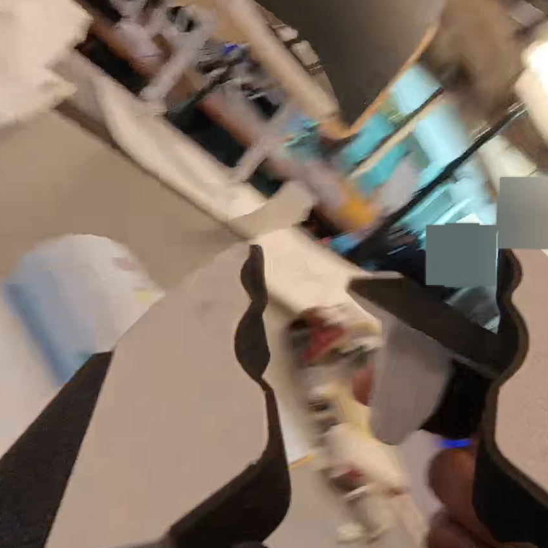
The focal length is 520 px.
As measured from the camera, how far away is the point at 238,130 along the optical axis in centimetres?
196.9

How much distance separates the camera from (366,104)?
700 millimetres

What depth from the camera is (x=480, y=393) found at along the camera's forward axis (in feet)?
0.685

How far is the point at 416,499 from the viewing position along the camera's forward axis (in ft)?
1.412

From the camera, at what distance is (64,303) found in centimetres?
24.2

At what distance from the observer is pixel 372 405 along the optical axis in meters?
0.199

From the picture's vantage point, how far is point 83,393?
0.090m

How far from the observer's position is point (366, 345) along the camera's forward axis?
43.7 centimetres

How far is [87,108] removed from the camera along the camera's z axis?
0.514 metres
